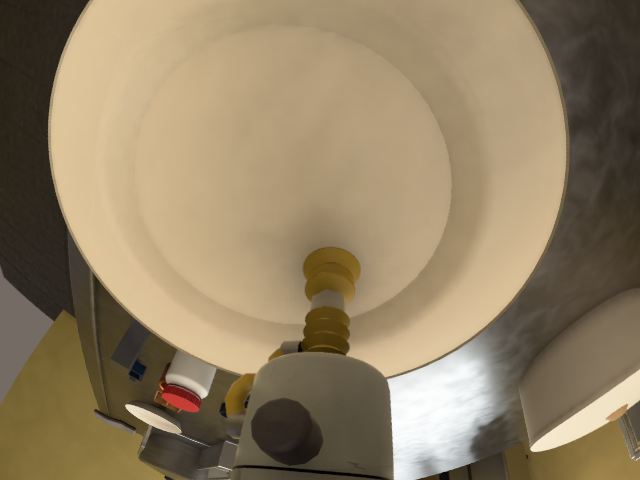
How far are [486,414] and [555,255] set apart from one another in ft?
2.07

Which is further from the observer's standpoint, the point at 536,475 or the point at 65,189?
the point at 536,475

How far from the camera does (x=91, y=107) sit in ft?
0.26

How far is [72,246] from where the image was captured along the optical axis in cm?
40.1

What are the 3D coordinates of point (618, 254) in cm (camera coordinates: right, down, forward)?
(55.2, 2.7, 33.6)

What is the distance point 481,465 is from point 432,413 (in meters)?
2.13

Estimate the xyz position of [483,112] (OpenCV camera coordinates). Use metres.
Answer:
(0.050, -0.039, 0.073)

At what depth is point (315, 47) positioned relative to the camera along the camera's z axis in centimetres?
7.7

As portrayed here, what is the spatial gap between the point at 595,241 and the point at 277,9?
0.54 metres

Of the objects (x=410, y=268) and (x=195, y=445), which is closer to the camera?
(x=410, y=268)

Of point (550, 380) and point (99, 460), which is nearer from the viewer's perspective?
point (550, 380)

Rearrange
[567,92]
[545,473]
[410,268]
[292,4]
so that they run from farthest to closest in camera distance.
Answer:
[545,473]
[567,92]
[410,268]
[292,4]

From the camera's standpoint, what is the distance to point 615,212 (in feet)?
0.97

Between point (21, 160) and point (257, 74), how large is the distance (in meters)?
2.58

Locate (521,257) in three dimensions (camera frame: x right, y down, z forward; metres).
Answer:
(0.081, 0.007, 0.098)

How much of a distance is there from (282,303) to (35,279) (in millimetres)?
3654

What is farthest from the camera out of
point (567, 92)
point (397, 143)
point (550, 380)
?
point (550, 380)

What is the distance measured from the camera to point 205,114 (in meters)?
0.09

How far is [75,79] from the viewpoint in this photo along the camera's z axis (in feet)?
0.23

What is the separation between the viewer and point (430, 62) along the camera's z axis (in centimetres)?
7.0

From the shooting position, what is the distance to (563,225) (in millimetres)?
322

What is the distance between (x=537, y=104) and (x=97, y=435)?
327.3 cm

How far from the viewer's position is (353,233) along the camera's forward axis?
4.46 inches
